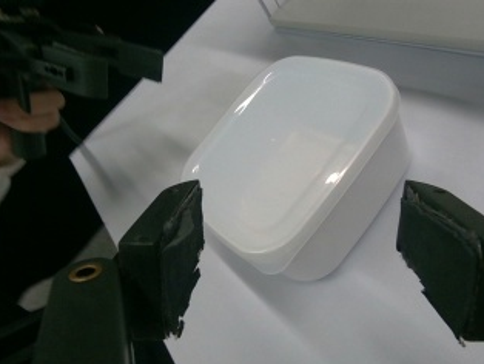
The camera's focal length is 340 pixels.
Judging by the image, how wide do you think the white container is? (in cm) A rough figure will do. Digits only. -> 12
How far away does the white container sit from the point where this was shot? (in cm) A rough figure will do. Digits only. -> 18
